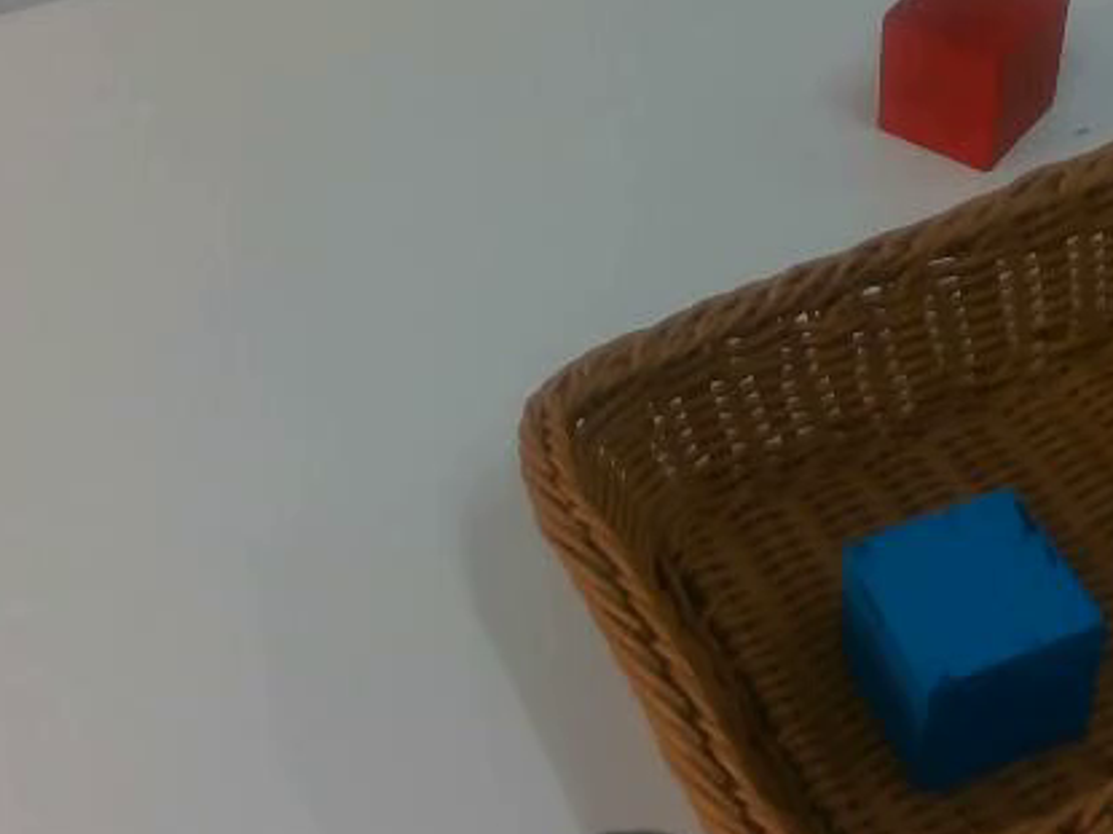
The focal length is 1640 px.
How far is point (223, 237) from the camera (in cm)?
59.9
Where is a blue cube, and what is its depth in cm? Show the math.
Location: (972, 628)
Opposite edges: (926, 515), (1021, 757)
Apparent size = √((1021 − 926)² + (757 − 515)²) = 260 px
True size ≈ 6.8 cm
Distance from the camera = focal length × true size / apparent size = 1640 × 6.8 / 260 = 42.9 cm
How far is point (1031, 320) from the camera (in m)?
0.509
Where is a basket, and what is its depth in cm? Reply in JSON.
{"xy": [1044, 339], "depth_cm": 51.5}
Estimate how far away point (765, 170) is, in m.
0.608
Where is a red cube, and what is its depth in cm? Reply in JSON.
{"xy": [972, 44], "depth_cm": 56.8}
